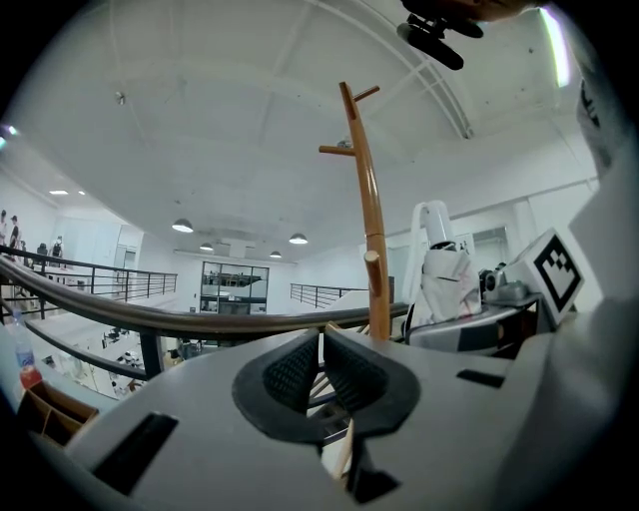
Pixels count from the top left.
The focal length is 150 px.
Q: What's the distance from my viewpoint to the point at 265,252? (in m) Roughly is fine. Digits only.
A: 6.36
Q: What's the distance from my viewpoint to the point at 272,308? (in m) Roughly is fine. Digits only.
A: 6.25
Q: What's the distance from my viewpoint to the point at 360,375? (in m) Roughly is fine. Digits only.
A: 0.07
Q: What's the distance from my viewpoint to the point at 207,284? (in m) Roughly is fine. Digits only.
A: 5.56
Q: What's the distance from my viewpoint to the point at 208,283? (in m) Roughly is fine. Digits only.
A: 5.59
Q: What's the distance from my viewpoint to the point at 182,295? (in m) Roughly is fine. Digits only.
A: 5.01
